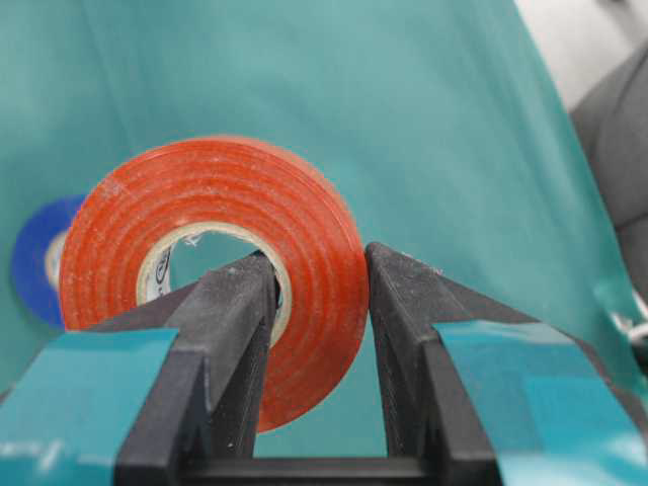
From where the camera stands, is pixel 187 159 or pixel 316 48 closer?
pixel 187 159

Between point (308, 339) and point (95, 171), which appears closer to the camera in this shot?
point (308, 339)

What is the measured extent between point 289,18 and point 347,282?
269 mm

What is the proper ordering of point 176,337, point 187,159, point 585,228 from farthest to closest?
point 585,228, point 187,159, point 176,337

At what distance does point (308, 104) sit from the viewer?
0.376 m

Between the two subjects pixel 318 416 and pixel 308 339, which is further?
pixel 318 416

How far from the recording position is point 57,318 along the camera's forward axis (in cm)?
36.3

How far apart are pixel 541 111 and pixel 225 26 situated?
190mm

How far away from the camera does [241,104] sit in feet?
1.241

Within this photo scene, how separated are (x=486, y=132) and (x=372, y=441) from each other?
190 millimetres

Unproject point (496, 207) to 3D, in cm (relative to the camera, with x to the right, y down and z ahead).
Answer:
(10.4, -1.8, 36.9)

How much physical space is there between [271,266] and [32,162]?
0.287 meters

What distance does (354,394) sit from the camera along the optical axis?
370 mm

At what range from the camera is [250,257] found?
151 mm

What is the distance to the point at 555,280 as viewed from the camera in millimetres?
365

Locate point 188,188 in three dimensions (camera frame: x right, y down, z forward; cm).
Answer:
(-2.8, -1.1, 14.3)

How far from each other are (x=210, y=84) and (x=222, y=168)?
9.96 inches

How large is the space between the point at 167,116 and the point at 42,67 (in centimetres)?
8.3

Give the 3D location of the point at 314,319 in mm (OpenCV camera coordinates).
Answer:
(0, 19, 150)

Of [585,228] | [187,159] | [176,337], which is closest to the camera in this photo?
[176,337]

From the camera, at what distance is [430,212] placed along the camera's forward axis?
0.371 metres

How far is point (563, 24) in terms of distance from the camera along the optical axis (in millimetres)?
1075

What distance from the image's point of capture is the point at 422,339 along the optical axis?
96mm
